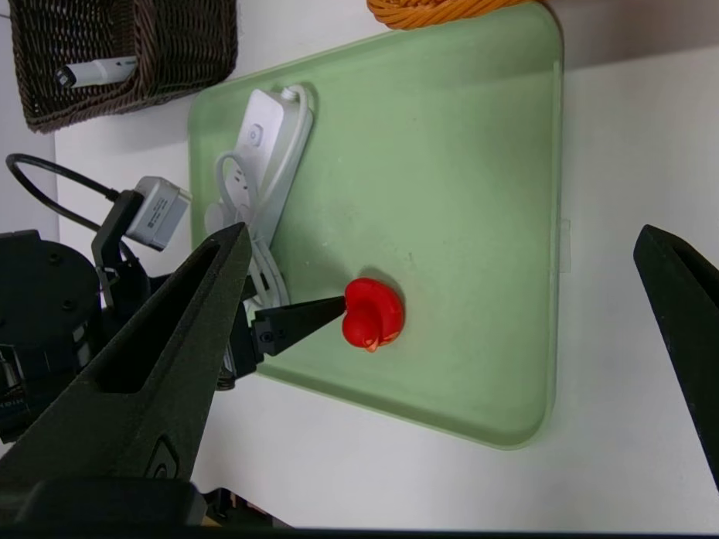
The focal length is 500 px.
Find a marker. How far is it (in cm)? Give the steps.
Pixel: (96, 73)
Edges: (55, 77), (136, 68)
Span in pixels = sqrt((136 - 55)^2 + (77 - 68)^2) = 81 px
Actual span: about 6.1 cm
Distance from the camera = focal length * actual span / span in pixels = 500 * 6.1 / 81 = 37.7 cm
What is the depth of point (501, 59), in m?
0.302
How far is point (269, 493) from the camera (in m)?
0.475
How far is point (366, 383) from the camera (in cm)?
38.6
